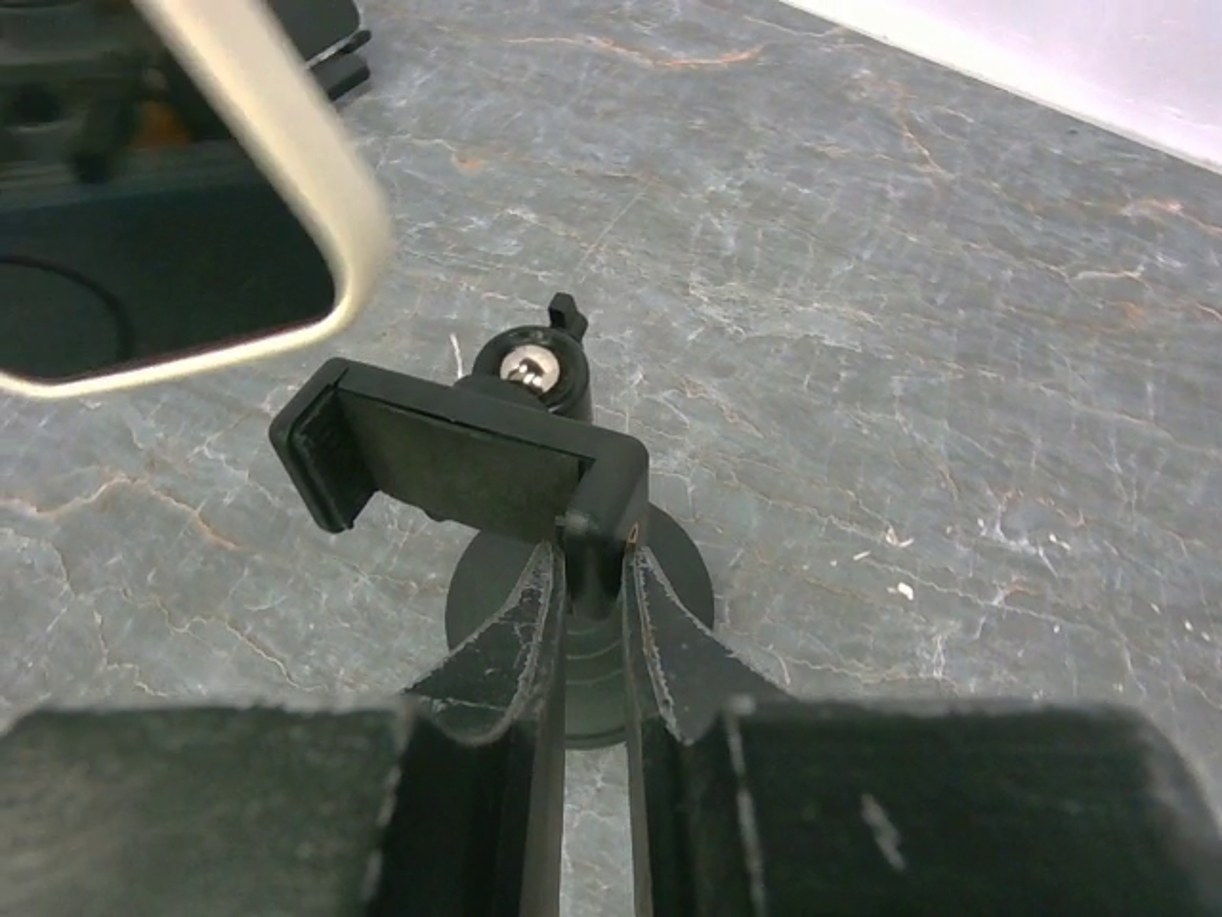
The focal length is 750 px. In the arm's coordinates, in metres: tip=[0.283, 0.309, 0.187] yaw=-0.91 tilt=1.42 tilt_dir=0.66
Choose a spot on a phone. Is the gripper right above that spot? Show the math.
Phone: at (115, 287)
Going straight down, the gripper lands at: (597, 564)
Offset right in the image: about -0.058 m
Offset up in the image: about 0.007 m
Image right, in the arm's axes = (cos(yaw), sin(yaw)) = (cos(-0.91), sin(-0.91)) = (0.614, -0.790)
Image up, in the arm's axes = (-sin(yaw), cos(yaw)) = (0.790, 0.614)
Move = offset right * image right + offset up * image up = -0.058 * (0.614, -0.790) + 0.007 * (0.790, 0.614) = (-0.030, 0.050) m
New position = tip + move = (0.283, 0.309) + (-0.030, 0.050) = (0.253, 0.359) m
Length of the move = sqrt((-0.030)^2 + 0.050^2) = 0.058 m
Lined up (within 0.02 m)? 0.058 >= 0.02, so no
